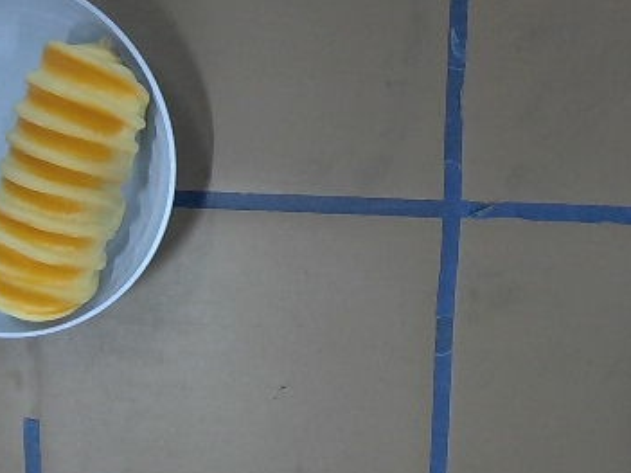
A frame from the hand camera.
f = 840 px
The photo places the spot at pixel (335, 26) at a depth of 45.3 cm.
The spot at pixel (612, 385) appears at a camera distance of 46.4 cm.
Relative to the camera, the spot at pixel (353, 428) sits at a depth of 48.8 cm.
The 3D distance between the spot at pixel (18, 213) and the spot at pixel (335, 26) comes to 19.2 cm.
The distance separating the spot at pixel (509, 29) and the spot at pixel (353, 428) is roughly 24.2 cm.
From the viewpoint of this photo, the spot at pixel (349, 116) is 46.0 cm away.
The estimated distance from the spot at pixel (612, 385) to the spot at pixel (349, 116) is 21.4 cm.
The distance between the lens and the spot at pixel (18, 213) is 44.1 cm.
